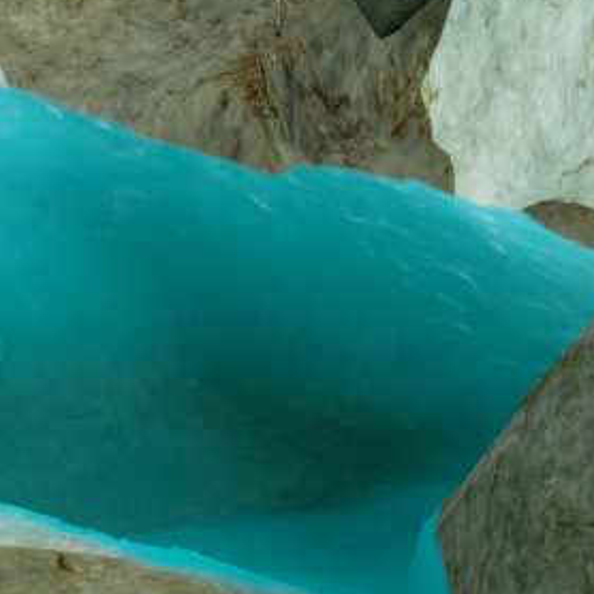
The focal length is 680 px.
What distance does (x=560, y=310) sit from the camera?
17616 mm

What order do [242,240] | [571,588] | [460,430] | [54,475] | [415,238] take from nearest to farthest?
1. [571,588]
2. [54,475]
3. [460,430]
4. [242,240]
5. [415,238]

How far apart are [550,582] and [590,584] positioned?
0.38 meters

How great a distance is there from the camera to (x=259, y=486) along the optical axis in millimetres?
14849

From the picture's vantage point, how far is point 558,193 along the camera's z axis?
761 inches

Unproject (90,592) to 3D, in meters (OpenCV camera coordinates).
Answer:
(-1.79, 2.66, 6.28)

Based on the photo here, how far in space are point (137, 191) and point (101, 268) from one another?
1.91 m

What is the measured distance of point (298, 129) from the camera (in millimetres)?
18012

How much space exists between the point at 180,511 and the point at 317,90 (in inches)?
426

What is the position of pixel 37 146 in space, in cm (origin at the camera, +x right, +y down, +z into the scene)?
(-538, -309, 1708)

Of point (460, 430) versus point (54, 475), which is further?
point (460, 430)

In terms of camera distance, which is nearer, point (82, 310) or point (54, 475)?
point (54, 475)

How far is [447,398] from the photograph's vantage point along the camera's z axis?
16.4 meters

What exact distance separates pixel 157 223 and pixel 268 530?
319 inches

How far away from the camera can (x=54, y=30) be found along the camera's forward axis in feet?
60.6

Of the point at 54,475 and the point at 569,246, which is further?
the point at 569,246

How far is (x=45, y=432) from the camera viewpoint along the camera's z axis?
15.3 meters

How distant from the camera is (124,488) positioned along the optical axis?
15020mm

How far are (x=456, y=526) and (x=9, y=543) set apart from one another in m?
4.39

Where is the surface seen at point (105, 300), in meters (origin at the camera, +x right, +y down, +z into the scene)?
(-4.11, 0.22, 16.84)

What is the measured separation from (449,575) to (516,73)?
1608 centimetres

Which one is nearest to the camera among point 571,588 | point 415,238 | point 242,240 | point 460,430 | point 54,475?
point 571,588

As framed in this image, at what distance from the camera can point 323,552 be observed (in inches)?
427
